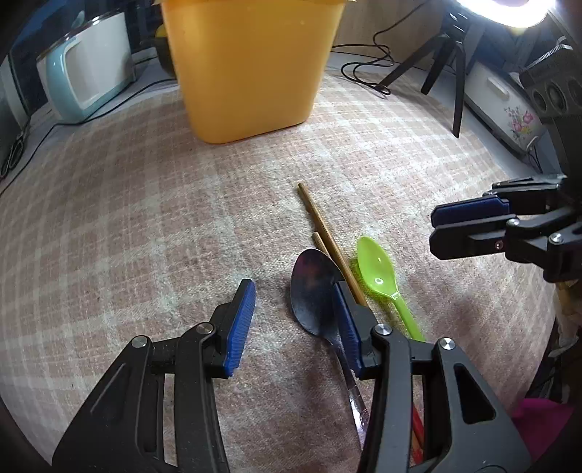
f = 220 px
<question>Compare the depth of the surface at [199, 354] and the surface at [418, 188]; which is closer to the camera?</question>
<answer>The surface at [199, 354] is the nearer one.</answer>
<question>Which is the far one, the surface at [473, 247] or the surface at [255, 82]?</question>
<answer>My answer is the surface at [255, 82].</answer>
<question>Which sits closer to the camera, the surface at [235, 227] or the surface at [241, 386], in this frame?</question>
<answer>The surface at [241, 386] is closer.</answer>
<question>What's the range from the camera to the surface at [259, 265] (cm)?</question>
<answer>It's about 13.4 cm away.</answer>
<question>Distance between the surface at [255, 82] and the surface at [235, 227] please
Measure in cm.</question>
<answer>Approximately 10.7 cm.</answer>
<question>Straight-line distance, the surface at [241, 386] to the surface at [473, 247] (cm)?</question>
<answer>Around 14.3 cm.</answer>
<question>Distance between the surface at [259, 265] and the surface at [199, 354] please
Measure in cm.</question>
<answer>It comes to 7.6 cm.</answer>
